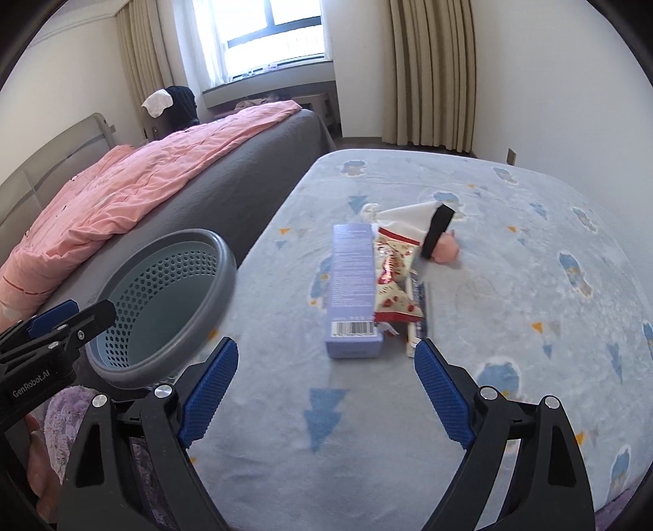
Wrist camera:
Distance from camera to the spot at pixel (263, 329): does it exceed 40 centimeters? No.
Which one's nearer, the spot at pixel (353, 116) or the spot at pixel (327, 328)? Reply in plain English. Looks like the spot at pixel (327, 328).
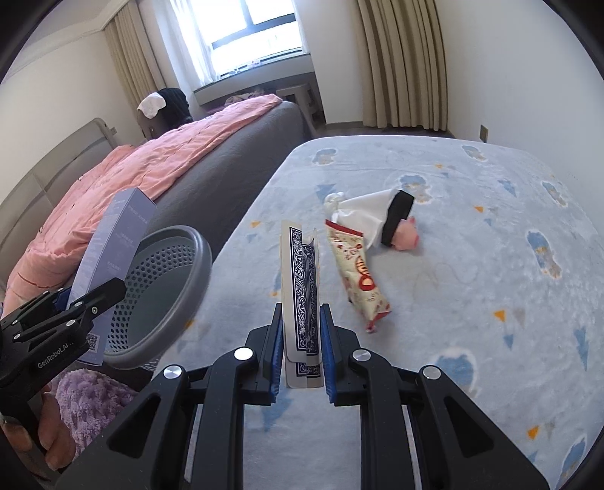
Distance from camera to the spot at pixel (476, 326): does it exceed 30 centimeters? No.
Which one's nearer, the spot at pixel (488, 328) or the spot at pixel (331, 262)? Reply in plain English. Looks like the spot at pixel (488, 328).
